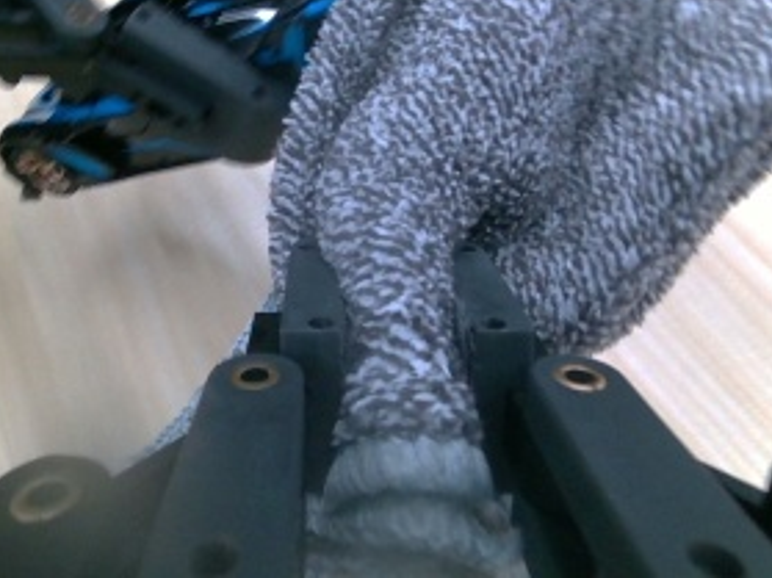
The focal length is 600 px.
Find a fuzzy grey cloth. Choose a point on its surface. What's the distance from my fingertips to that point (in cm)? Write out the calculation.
Where the fingertips would meet: pixel (378, 280), depth ≈ 11.2 cm
Fuzzy grey cloth: pixel (563, 87), depth ≈ 9.1 cm
Forward = object depth - fingertip depth = 9.1 - 11.2 = -2.1 cm
Right of the fingertips ≈ 2.6 cm
Down from the fingertips ≈ -3.1 cm
Straight-line distance = √(forward² + right² + down²) = √((-2.1)² + 2.6² + (-3.1)²) = 4.6 cm
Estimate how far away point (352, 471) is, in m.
0.07
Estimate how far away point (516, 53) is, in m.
0.09
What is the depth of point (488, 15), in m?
0.09
